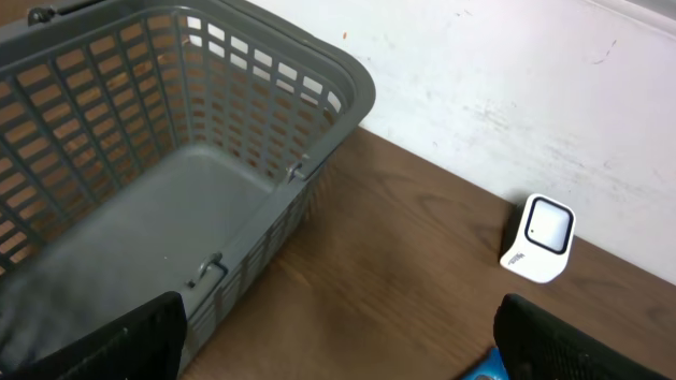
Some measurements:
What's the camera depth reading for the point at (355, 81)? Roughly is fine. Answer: 356 mm.
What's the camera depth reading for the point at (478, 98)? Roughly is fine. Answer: 577 mm.
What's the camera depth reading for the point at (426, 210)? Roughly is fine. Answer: 632 mm.
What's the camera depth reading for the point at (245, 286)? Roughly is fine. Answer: 419 mm.
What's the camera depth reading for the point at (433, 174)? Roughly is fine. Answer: 688 mm.
